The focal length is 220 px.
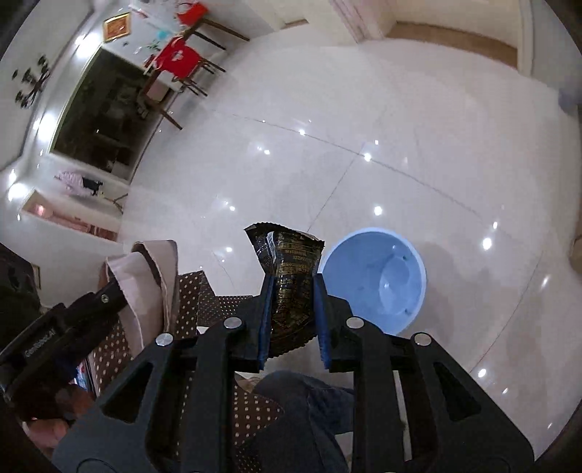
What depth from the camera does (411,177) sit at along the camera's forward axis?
68.6 cm

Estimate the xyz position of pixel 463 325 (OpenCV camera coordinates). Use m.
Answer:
(0.510, 0.296, 0.467)

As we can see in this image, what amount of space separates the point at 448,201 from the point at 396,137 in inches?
12.66

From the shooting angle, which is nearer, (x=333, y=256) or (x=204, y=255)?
(x=333, y=256)

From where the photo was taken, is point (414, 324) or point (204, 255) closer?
point (414, 324)

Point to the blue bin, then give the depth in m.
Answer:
[374, 280], 0.654 m

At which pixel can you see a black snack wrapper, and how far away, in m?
(291, 265), 0.121 m

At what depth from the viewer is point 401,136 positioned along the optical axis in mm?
740

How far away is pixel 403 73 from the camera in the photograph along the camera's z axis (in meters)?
0.784

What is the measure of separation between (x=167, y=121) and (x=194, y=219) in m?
2.563

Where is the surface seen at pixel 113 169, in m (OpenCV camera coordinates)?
(-3.722, -1.155, 3.497)

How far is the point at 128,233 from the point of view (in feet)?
8.723

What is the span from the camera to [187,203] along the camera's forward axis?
1.576m

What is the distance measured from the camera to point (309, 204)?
0.914 metres

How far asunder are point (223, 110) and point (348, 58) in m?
1.145

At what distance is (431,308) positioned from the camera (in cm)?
54.7

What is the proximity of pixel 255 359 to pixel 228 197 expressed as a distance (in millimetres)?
1258

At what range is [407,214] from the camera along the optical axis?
670 millimetres

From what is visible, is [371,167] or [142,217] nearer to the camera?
[371,167]
